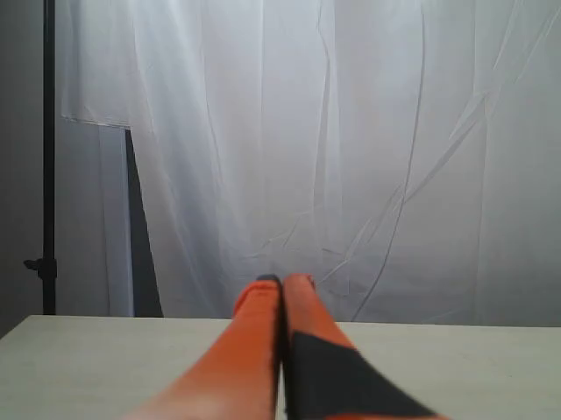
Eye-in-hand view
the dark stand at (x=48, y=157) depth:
0.71 m
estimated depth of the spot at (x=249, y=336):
0.08 m
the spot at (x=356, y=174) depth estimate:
0.78 m
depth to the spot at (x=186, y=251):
0.82 m
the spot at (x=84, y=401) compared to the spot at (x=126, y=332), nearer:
The spot at (x=84, y=401)
